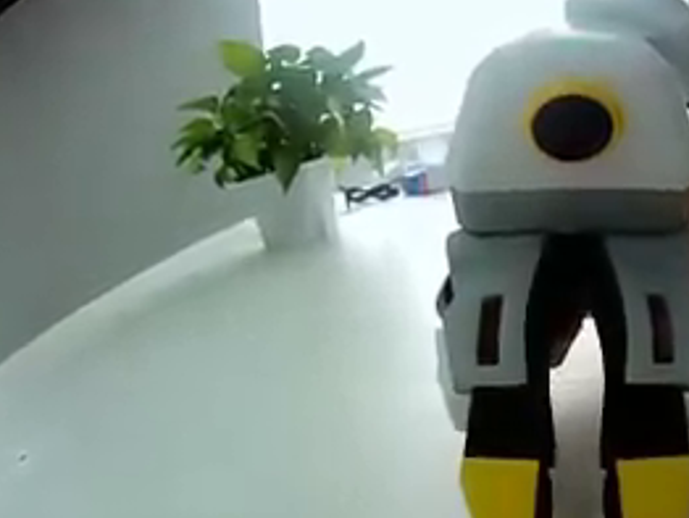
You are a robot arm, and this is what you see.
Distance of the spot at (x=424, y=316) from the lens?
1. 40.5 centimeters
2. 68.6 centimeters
1
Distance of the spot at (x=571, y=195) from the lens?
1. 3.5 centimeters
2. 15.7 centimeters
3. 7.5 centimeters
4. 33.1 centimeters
2
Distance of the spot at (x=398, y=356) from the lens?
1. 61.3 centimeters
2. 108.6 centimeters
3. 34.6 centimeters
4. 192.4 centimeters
3
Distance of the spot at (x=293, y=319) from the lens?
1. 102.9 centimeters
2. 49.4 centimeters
2
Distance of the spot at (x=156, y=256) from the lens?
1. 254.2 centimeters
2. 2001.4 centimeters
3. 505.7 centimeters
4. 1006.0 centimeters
1
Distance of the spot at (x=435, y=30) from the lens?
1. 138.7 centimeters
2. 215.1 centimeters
2
